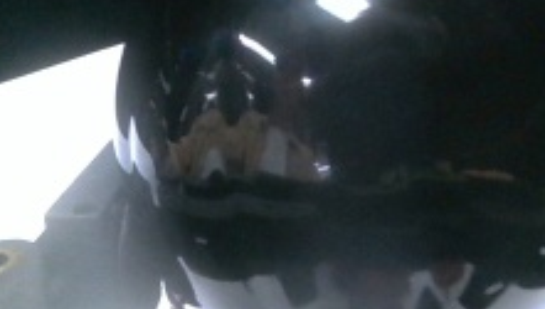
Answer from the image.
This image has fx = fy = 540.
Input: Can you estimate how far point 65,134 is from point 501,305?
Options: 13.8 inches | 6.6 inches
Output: 13.8 inches
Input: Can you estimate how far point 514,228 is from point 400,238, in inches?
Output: 0.5 inches
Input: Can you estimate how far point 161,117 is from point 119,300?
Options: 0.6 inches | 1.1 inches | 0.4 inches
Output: 1.1 inches
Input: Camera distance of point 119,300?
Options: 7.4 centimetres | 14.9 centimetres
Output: 7.4 centimetres
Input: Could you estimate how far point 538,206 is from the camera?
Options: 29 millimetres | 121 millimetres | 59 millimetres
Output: 59 millimetres
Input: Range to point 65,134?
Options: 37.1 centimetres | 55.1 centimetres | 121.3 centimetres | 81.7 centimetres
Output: 37.1 centimetres
